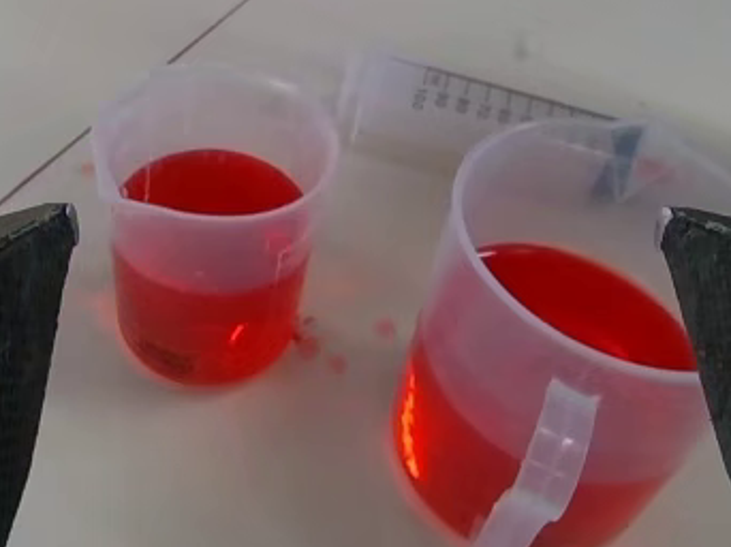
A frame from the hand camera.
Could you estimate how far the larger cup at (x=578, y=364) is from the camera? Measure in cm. 18.9 cm
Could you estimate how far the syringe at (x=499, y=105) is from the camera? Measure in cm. 36.5 cm
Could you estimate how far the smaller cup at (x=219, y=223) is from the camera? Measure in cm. 23.6 cm
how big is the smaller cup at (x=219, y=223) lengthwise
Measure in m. 0.105 m
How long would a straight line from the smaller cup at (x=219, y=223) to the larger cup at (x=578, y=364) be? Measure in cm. 10.1 cm
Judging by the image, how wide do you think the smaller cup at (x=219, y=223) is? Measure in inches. 2.5 in
